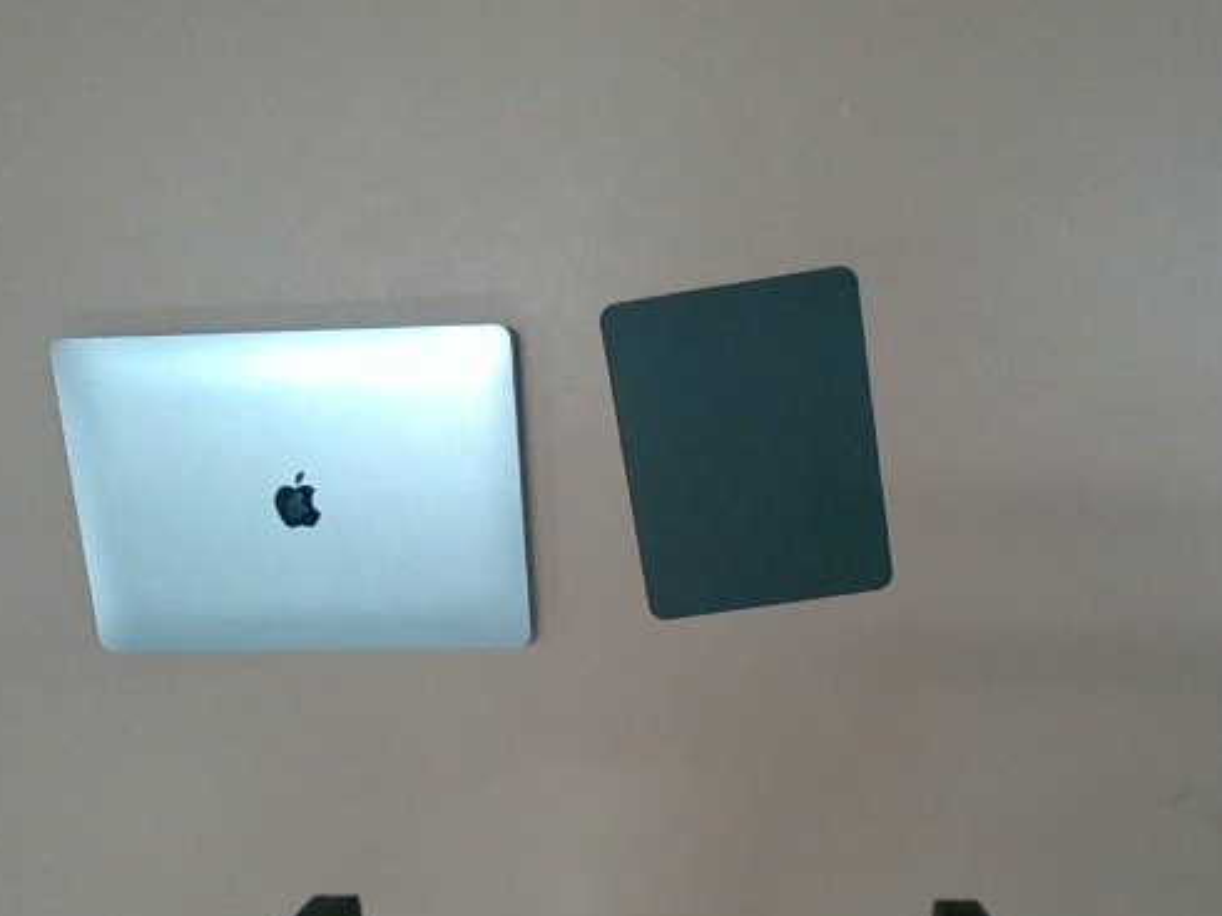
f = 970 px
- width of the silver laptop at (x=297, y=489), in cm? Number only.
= 21.0
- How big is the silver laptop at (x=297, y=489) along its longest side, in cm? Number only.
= 30.3
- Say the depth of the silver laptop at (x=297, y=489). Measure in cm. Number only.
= 63.4
